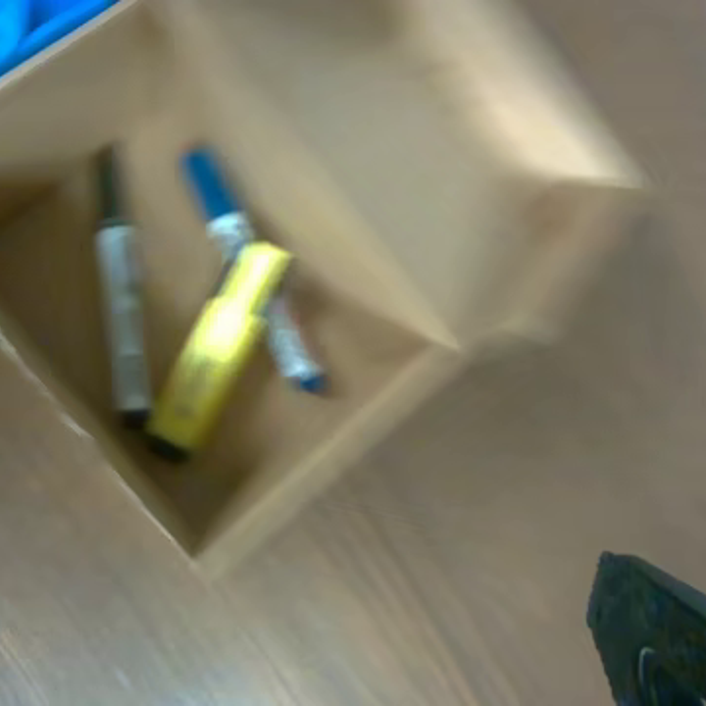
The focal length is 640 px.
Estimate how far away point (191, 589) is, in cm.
33.1
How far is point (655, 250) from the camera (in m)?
0.40
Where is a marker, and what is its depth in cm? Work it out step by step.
Pixel: (114, 238)
Endpoints: (105, 150), (137, 427)
Size in the image = sqrt((137 - 105)^2 + (427 - 150)^2) = 279 px
Physical size: about 14.8 cm
Distance from the camera = focal length * physical size / size in the image = 640 * 14.8 / 279 = 33.9 cm
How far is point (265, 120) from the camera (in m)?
0.27
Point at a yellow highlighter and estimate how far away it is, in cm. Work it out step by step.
Pixel: (228, 330)
Endpoints: (161, 454), (273, 245)
Size in the image = sqrt((273 - 161)^2 + (454 - 245)^2) = 237 px
Physical size: about 12.1 cm
Distance from the camera = focal length * physical size / size in the image = 640 * 12.1 / 237 = 32.7 cm
